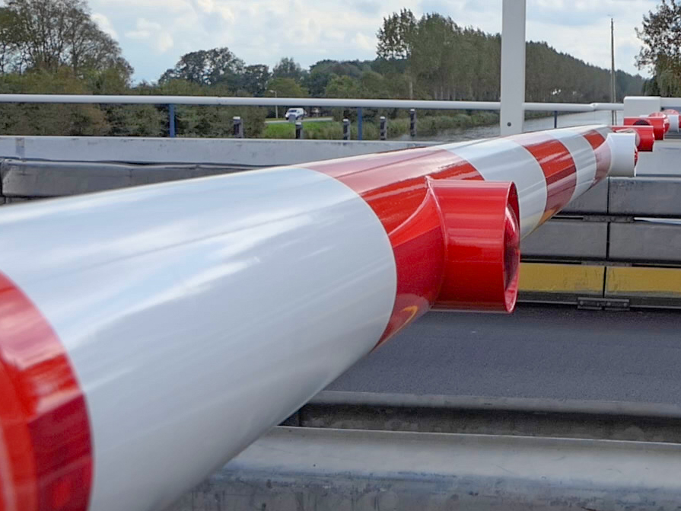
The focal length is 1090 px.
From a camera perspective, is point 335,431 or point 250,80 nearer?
point 335,431

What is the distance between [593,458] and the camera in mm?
2198

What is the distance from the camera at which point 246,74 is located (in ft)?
132

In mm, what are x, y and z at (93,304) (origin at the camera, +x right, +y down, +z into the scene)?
(-142, 28, 658)

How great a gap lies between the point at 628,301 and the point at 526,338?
31.9 inches

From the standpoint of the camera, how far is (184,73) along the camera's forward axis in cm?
3563

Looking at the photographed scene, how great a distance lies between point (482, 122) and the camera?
11.1 metres

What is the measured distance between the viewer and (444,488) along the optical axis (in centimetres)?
214

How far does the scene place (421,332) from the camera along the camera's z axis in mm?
5289

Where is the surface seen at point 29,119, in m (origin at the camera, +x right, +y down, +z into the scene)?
(-5.18, -2.29, 19.02)

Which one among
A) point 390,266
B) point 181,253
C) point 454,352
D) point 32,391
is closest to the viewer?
point 32,391

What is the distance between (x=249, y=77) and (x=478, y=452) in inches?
1499

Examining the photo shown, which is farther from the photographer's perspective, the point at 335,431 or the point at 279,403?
the point at 335,431

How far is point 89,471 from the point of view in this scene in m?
0.63

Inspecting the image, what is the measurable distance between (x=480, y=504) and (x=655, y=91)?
166 feet

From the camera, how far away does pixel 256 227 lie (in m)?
0.91

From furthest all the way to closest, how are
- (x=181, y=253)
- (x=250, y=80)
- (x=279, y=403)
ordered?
(x=250, y=80) → (x=279, y=403) → (x=181, y=253)

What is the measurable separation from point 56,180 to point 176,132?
6.31m

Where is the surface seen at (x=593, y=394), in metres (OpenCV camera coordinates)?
(0.97, 0.54, 4.12)

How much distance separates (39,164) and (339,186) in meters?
5.09

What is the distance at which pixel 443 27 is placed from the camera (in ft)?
216

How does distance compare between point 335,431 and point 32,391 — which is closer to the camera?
point 32,391

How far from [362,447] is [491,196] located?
3.06 ft
